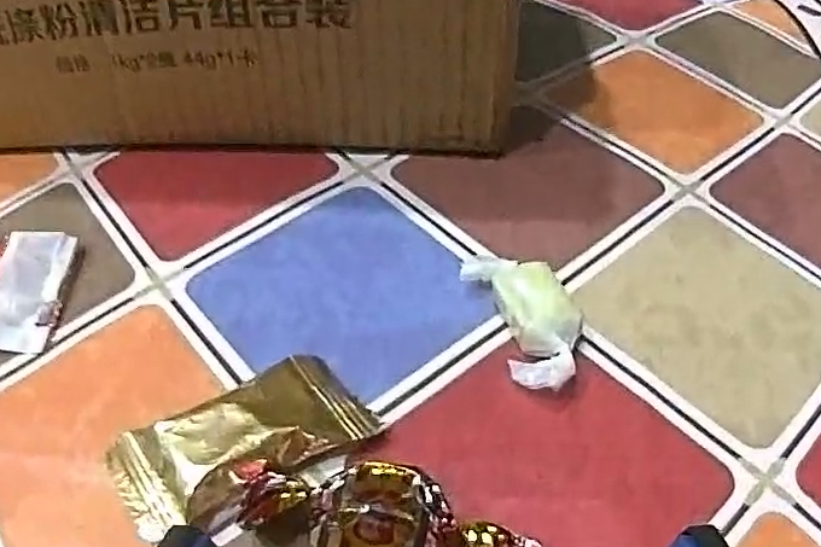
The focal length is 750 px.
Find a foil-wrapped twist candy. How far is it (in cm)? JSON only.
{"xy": [380, 521], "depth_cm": 13.6}
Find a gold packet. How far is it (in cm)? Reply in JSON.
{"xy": [186, 466], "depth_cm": 14.9}
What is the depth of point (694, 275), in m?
0.21
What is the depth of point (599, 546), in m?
0.15
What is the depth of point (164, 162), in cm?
23.9
